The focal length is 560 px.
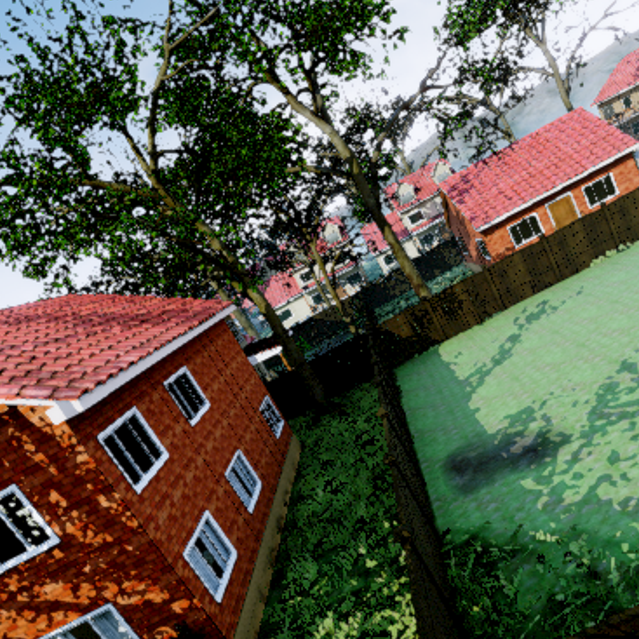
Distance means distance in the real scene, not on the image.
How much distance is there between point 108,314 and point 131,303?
219 centimetres

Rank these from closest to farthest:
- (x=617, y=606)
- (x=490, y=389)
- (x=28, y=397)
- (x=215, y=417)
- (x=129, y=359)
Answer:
(x=617, y=606) < (x=28, y=397) < (x=129, y=359) < (x=215, y=417) < (x=490, y=389)

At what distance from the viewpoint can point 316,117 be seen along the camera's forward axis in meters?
34.4

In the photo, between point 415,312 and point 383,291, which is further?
point 383,291

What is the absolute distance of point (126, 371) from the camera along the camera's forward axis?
41.1 ft

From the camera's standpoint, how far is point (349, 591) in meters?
12.1

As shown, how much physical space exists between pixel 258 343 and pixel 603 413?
2727 cm

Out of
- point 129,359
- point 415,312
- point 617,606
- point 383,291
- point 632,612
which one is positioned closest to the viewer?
point 632,612

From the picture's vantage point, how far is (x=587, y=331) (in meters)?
19.2

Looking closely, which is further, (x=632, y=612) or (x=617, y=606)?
(x=617, y=606)

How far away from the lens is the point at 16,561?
443 inches

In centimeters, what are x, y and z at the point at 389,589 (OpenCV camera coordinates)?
(146, 571, 1105)

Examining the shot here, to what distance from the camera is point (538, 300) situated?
26240 mm

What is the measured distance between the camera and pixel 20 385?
10655mm

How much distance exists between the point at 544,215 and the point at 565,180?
87.6 inches

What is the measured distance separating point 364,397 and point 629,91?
57855 mm

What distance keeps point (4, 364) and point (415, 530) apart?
29.3ft

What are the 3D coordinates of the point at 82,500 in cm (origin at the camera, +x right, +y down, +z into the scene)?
(-447, 353, 1099)

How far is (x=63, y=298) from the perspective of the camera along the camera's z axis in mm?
22619

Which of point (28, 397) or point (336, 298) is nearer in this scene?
point (28, 397)

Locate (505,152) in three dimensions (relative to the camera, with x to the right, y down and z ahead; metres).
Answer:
(12.52, -10.92, 37.38)

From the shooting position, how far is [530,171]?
3463 centimetres

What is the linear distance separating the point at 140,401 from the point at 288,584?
5.91 m
